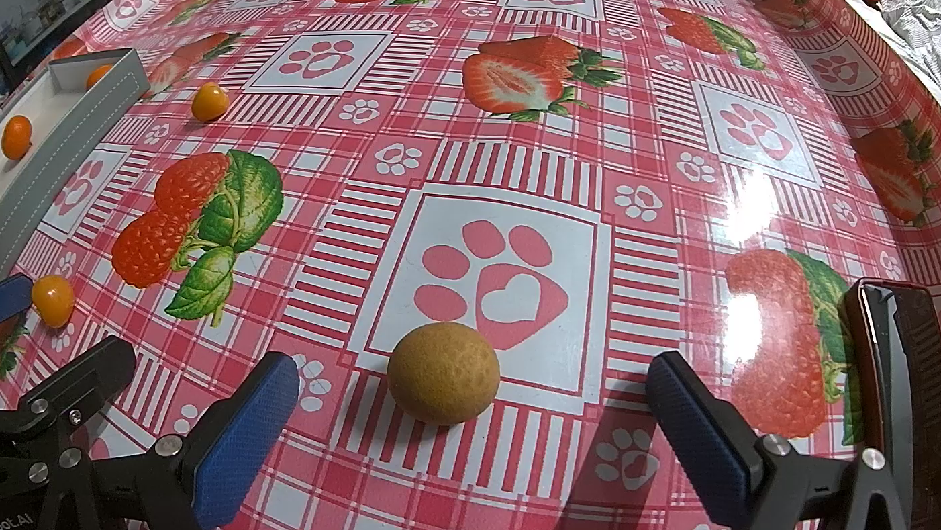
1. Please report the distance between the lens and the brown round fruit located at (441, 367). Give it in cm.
It's roughly 9.1cm from the lens.
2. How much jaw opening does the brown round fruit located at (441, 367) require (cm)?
About 2.7cm across.
